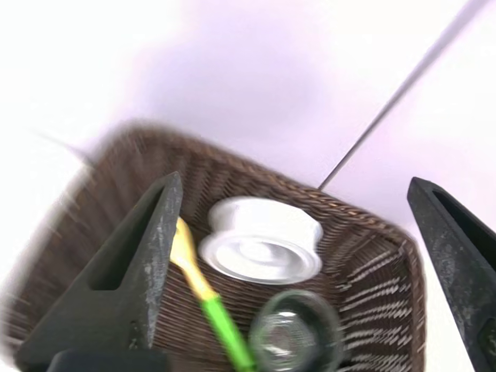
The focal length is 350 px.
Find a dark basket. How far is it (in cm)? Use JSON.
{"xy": [367, 281], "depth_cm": 36.2}
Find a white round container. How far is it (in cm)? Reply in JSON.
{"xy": [261, 242], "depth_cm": 31.2}
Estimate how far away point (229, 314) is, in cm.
34.2
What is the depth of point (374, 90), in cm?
23.6
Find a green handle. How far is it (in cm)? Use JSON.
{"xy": [230, 337], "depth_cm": 32.2}
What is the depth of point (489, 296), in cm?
8.2
